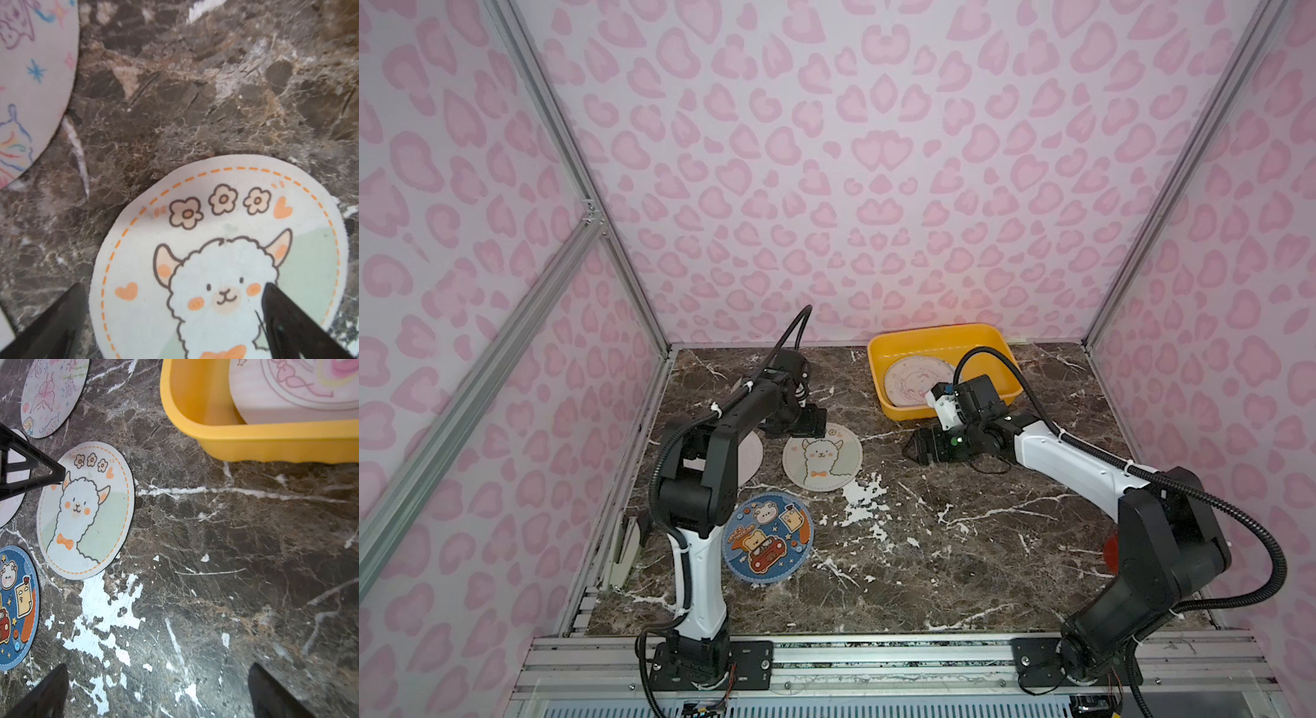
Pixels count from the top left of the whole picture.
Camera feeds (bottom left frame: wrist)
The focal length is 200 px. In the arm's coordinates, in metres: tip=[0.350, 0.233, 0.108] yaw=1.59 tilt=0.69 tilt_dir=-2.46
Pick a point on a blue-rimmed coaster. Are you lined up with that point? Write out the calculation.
Blue-rimmed coaster: pixel (8, 607)
Spot straight below the gripper: (212, 605)
Error right in the image ≈ -0.322 m
Error up in the image ≈ -0.040 m
Image right, in the arm's axes = (cos(yaw), sin(yaw)) = (cos(1.59), sin(1.59)) = (-0.019, 1.000)
Image up, in the arm's axes = (-sin(yaw), cos(yaw)) = (-1.000, -0.019)
Move = error right * image right + error up * image up = -0.322 * (-0.019, 1.000) + (-0.040) * (-1.000, -0.019) = (0.046, -0.321) m
Goal = tip + move = (0.350, 0.233) + (0.046, -0.321) = (0.396, -0.088) m
Distance to move = sqrt(0.046^2 + (-0.321)^2) = 0.324 m
Lined up (within 0.02 m)? 0.324 >= 0.02, so no
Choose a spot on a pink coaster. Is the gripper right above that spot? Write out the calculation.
Pink coaster: pixel (337, 386)
Spot straight below the gripper: (212, 605)
Error right in the image ≈ 0.092 m
Error up in the image ≈ 0.155 m
Image right, in the arm's axes = (cos(yaw), sin(yaw)) = (cos(1.59), sin(1.59)) = (-0.019, 1.000)
Image up, in the arm's axes = (-sin(yaw), cos(yaw)) = (-1.000, -0.019)
Move = error right * image right + error up * image up = 0.092 * (-0.019, 1.000) + 0.155 * (-1.000, -0.019) = (-0.157, 0.089) m
Goal = tip + move = (0.350, 0.233) + (-0.157, 0.089) = (0.193, 0.322) m
Distance to move = sqrt((-0.157)^2 + 0.089^2) = 0.180 m
Lined up (within 0.02 m)? 0.180 >= 0.02, so no
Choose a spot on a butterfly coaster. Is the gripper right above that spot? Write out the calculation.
Butterfly coaster: pixel (54, 393)
Spot straight below the gripper: (212, 605)
Error right in the image ≈ -0.254 m
Error up in the image ≈ 0.287 m
Image right, in the arm's axes = (cos(yaw), sin(yaw)) = (cos(1.59), sin(1.59)) = (-0.019, 1.000)
Image up, in the arm's axes = (-sin(yaw), cos(yaw)) = (-1.000, -0.019)
Move = error right * image right + error up * image up = -0.254 * (-0.019, 1.000) + 0.287 * (-1.000, -0.019) = (-0.282, -0.259) m
Goal = tip + move = (0.350, 0.233) + (-0.282, -0.259) = (0.068, -0.026) m
Distance to move = sqrt((-0.282)^2 + (-0.259)^2) = 0.383 m
Lined up (within 0.02 m)? 0.383 >= 0.02, so no
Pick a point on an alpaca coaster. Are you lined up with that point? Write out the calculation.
Alpaca coaster: pixel (85, 511)
Spot straight below the gripper: (212, 605)
Error right in the image ≈ -0.166 m
Error up in the image ≈ 0.095 m
Image right, in the arm's axes = (cos(yaw), sin(yaw)) = (cos(1.59), sin(1.59)) = (-0.019, 1.000)
Image up, in the arm's axes = (-sin(yaw), cos(yaw)) = (-1.000, -0.019)
Move = error right * image right + error up * image up = -0.166 * (-0.019, 1.000) + 0.095 * (-1.000, -0.019) = (-0.092, -0.168) m
Goal = tip + move = (0.350, 0.233) + (-0.092, -0.168) = (0.258, 0.065) m
Distance to move = sqrt((-0.092)^2 + (-0.168)^2) = 0.192 m
Lined up (within 0.02 m)? 0.192 >= 0.02, so no
